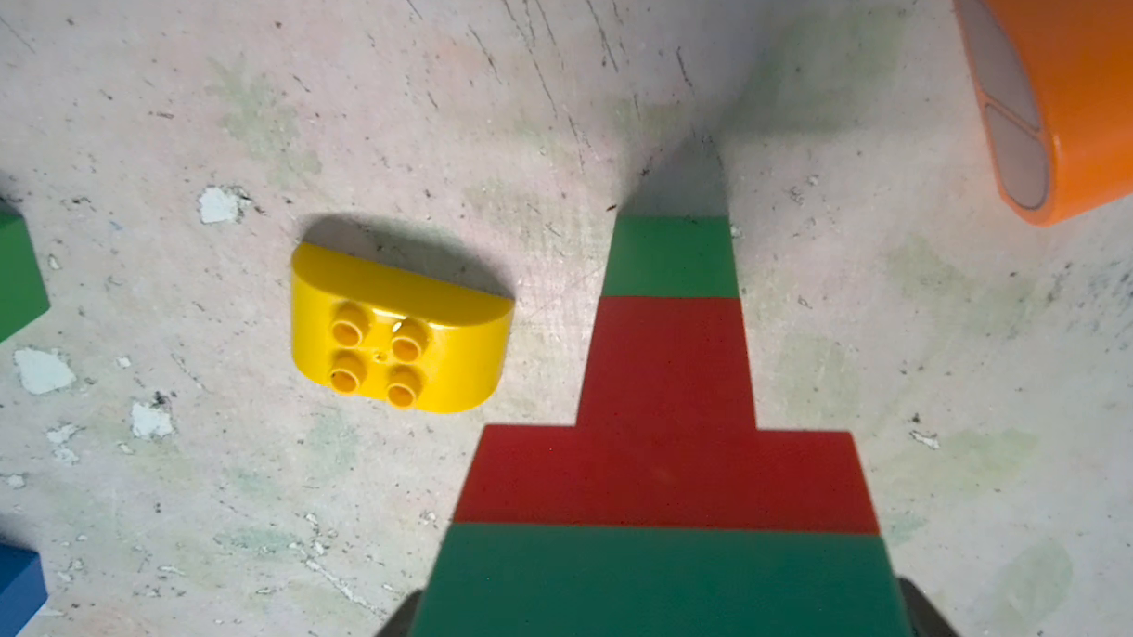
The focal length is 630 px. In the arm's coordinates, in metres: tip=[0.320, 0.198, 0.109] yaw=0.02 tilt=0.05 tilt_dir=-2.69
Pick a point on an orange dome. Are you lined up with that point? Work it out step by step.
Orange dome: at (1094, 51)
Where the gripper would land: (648, 610)
Offset right in the picture ≈ 0.081 m
Offset up in the picture ≈ 0.065 m
Picture right, in the arm's axes = (cos(yaw), sin(yaw)) = (cos(0.02), sin(0.02)) = (1.000, 0.020)
Picture up, in the arm's axes = (-sin(yaw), cos(yaw)) = (-0.020, 1.000)
Move = offset right × picture right + offset up × picture up = 0.081 × (1.000, 0.020) + 0.065 × (-0.020, 1.000) = (0.080, 0.067) m
Target = tip + move = (0.320, 0.198) + (0.080, 0.067) = (0.400, 0.265) m
Length of the move = √(0.080² + 0.067²) = 0.104 m
Lined up (within 0.02 m)? 0.104 ≥ 0.02, so no
